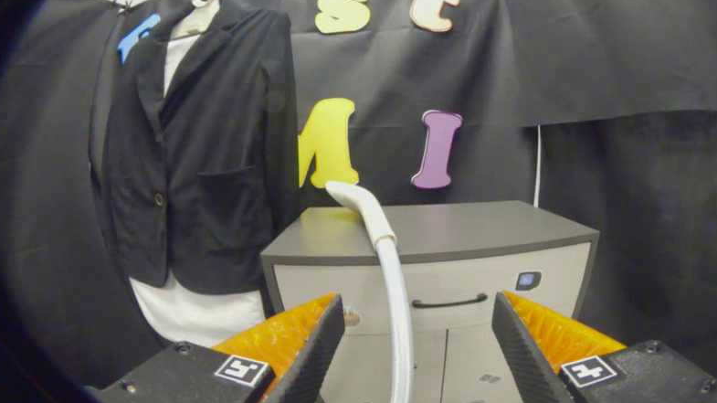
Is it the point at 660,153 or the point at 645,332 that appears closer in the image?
the point at 660,153

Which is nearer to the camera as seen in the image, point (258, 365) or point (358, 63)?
point (258, 365)

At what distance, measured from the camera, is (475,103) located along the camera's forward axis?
94.2 centimetres

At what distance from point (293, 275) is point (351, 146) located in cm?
64.4

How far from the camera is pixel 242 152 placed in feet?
1.541

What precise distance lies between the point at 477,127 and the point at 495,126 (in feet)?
0.222

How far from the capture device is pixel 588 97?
0.556 metres

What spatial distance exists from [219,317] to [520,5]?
1.344 metres

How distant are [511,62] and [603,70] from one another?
17.19 inches

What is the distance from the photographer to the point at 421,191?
102.0 cm

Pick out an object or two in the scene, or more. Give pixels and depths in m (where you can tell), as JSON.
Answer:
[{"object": "white garment", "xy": [197, 311], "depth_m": 0.472}, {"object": "dark jacket", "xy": [206, 151], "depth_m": 0.463}, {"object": "hanger", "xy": [202, 9]}, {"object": "dark handle", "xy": [449, 301], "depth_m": 0.406}, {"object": "grey cabinet", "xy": [435, 260], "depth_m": 0.386}, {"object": "white steamer hose", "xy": [400, 325]}]

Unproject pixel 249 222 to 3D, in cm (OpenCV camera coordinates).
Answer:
(-18.5, 4.1, 48.2)

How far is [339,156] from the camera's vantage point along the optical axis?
37.62 inches

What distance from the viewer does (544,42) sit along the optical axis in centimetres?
66.7

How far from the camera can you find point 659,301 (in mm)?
437

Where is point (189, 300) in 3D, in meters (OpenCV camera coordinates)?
(-0.330, 0.209, 0.471)

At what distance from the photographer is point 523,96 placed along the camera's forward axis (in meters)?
0.844

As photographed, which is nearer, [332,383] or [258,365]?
[258,365]
